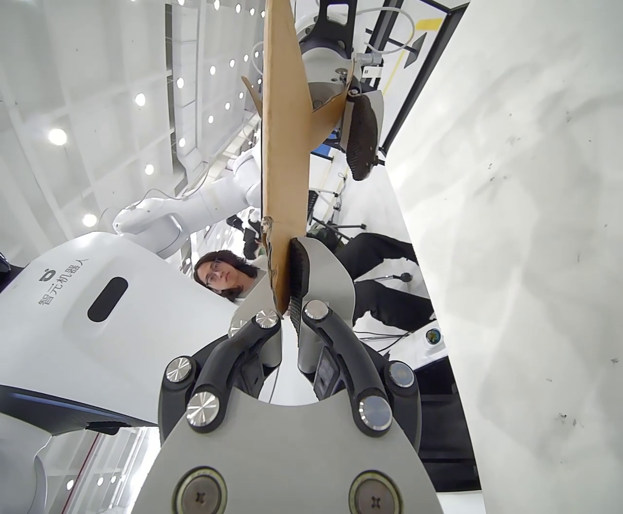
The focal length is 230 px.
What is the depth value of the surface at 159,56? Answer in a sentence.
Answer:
That's 325.2 cm.
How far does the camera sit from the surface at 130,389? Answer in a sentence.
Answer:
Its depth is about 27.8 cm.
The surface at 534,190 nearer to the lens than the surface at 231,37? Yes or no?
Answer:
Yes.
